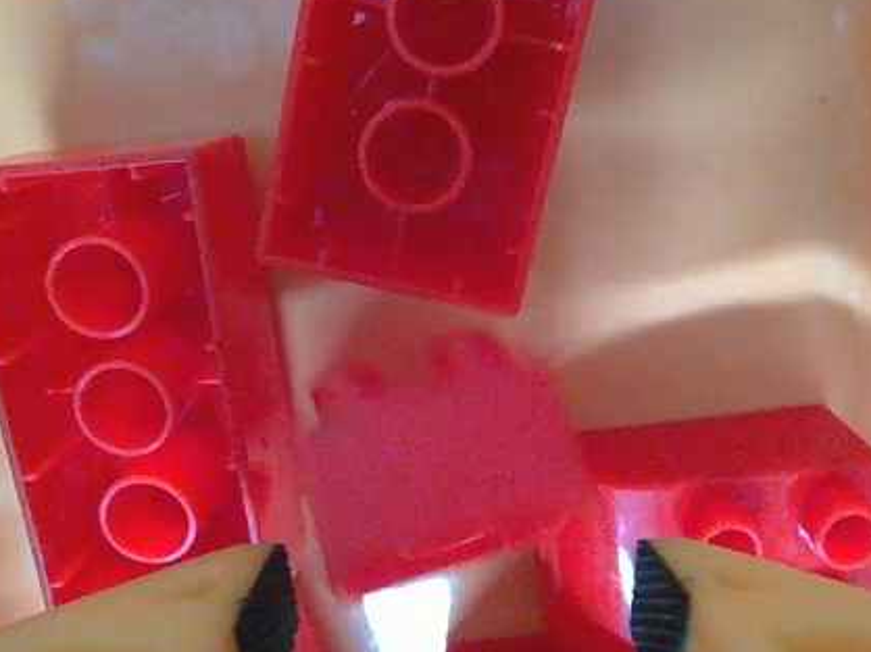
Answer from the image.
**Question:** In image coordinates, is the end effector's position left of the white rounded-rectangular plastic tub @ 834,192?
**Answer:** yep

**Question:** If the goal is to widen the gap to the white rounded-rectangular plastic tub @ 834,192, should the gripper travel up or down in the image?
**Answer:** down

